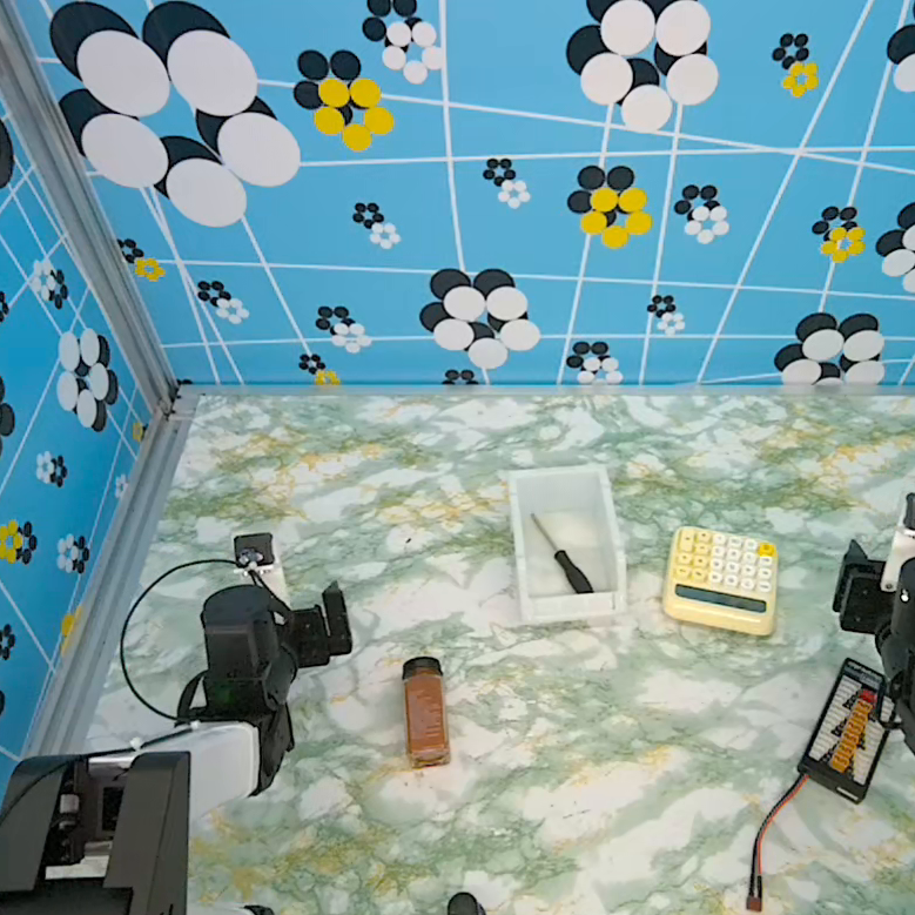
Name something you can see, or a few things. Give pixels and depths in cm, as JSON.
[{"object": "black handled screwdriver", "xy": [576, 578], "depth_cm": 101.6}, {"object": "red black wire lead", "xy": [757, 896], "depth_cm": 80.8}, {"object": "brown spice bottle", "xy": [425, 687], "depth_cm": 90.6}, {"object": "cream yellow calculator", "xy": [726, 584], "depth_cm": 100.1}, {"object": "white plastic bin", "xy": [569, 565], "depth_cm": 103.3}]
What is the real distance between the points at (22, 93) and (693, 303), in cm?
81.3
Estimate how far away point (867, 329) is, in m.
1.193
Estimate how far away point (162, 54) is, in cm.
90.5
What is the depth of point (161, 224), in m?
1.062
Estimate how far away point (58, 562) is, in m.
1.020
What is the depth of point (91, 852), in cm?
49.4
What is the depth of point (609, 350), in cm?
122.2
